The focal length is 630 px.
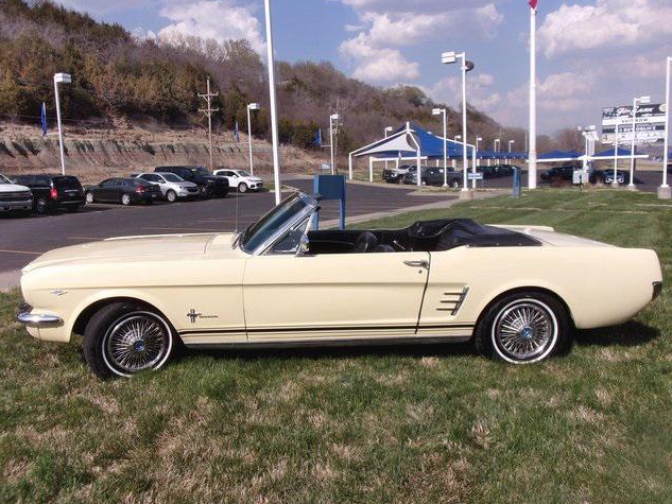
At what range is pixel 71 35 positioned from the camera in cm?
7750

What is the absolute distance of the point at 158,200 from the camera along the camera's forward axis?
31427 millimetres

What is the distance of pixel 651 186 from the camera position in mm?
42630

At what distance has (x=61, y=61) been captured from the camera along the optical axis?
66.9 m

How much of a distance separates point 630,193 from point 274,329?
2528cm

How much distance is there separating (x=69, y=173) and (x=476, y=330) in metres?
51.0

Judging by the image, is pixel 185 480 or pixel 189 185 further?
pixel 189 185

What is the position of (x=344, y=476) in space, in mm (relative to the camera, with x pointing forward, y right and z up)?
(3093, 42, -1102)

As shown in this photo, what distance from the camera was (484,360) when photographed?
15.6 ft

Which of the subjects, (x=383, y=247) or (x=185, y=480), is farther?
(x=383, y=247)

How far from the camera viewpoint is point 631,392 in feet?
13.5

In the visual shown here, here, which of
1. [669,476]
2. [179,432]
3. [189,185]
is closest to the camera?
[669,476]

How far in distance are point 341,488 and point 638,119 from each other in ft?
149

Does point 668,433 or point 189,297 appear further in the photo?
point 189,297

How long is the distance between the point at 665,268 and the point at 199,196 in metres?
28.0

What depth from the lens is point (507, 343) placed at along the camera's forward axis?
4681mm

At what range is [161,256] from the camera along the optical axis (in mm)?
4718

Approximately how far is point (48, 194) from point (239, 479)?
901 inches

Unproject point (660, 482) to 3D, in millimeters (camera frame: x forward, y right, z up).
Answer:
(2997, 1543, -1094)

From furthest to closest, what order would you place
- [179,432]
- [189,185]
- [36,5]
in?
[36,5] > [189,185] > [179,432]

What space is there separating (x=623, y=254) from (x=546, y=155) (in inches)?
2792

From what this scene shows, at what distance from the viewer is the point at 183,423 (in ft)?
12.3

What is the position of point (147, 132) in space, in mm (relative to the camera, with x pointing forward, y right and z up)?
(70230, -20998, 13332)
